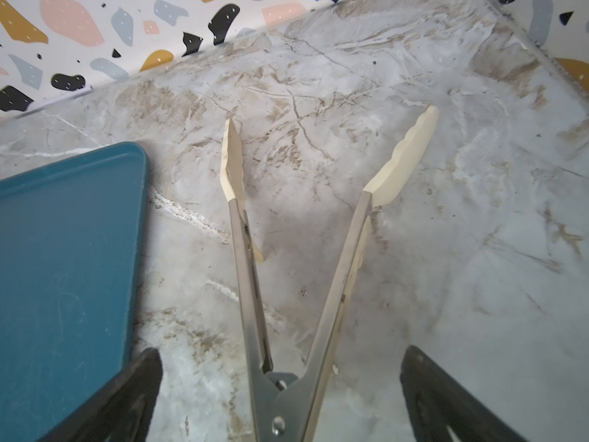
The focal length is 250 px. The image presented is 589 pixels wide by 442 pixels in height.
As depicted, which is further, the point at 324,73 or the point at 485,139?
the point at 324,73

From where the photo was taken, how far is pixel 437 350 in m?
0.147

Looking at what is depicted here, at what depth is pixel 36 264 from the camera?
21.4cm

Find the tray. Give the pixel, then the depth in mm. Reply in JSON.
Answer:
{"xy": [28, 268], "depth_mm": 213}

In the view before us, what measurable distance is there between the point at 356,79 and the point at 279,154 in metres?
0.104

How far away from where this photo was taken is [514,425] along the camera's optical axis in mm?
130

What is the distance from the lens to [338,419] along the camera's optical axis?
0.464ft

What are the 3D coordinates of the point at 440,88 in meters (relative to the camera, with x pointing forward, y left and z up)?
(0.220, -0.125, 0.107)

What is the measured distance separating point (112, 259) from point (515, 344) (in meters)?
0.286

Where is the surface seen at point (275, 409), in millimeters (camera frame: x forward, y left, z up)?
(106, 9, -75)

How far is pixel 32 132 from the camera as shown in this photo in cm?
31.1

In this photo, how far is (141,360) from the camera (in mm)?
83

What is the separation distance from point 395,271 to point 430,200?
0.182 ft

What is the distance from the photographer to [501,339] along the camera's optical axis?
0.474 ft

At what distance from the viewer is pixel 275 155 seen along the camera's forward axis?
22.3 cm

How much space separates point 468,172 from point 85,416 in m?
0.232

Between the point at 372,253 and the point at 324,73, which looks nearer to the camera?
the point at 372,253

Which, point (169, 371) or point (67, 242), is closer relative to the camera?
point (169, 371)
